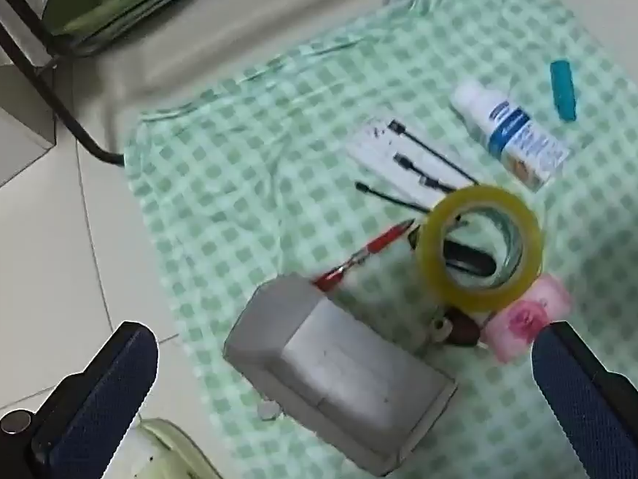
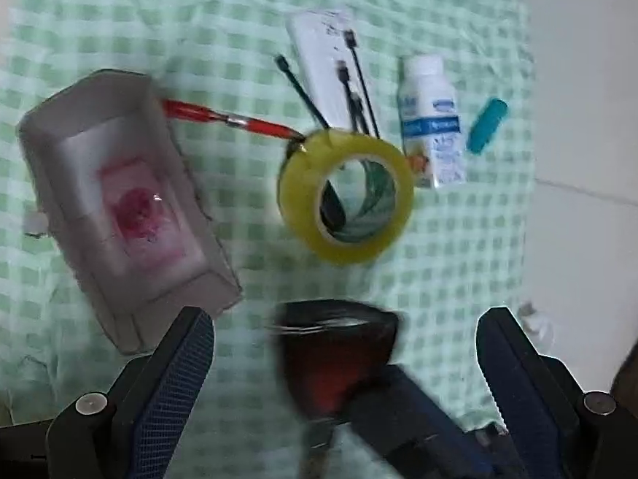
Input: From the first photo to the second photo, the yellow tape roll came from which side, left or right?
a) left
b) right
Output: b)
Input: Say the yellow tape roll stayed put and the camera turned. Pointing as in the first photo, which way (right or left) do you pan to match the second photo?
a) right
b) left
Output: a)
